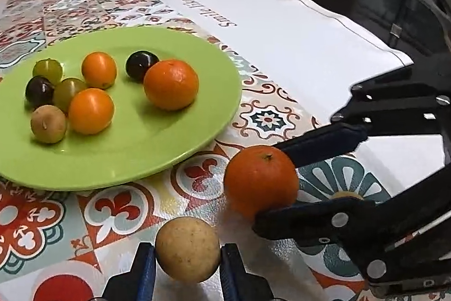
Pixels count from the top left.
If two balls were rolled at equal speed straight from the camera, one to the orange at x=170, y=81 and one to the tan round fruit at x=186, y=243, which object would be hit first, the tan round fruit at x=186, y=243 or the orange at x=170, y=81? The tan round fruit
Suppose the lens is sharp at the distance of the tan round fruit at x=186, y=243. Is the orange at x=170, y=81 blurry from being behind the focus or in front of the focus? Behind the focus
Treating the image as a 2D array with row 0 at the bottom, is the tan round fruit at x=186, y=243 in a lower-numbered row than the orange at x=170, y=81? Yes
